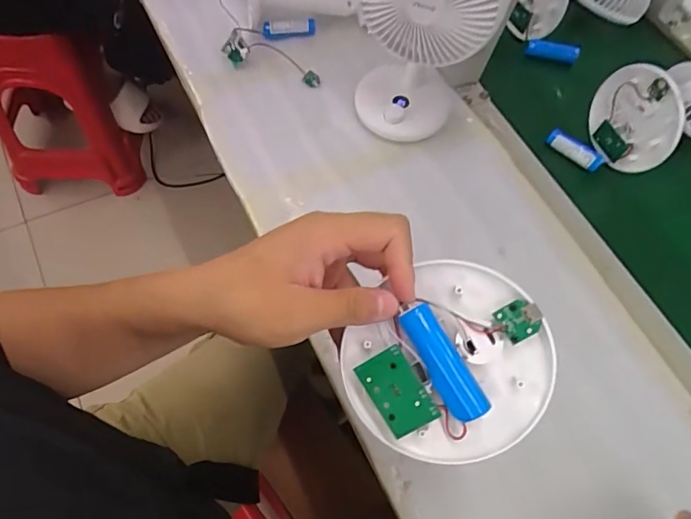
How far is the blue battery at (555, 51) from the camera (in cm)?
64.0
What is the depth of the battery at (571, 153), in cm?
57.4
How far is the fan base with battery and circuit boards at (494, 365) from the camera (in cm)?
26.3
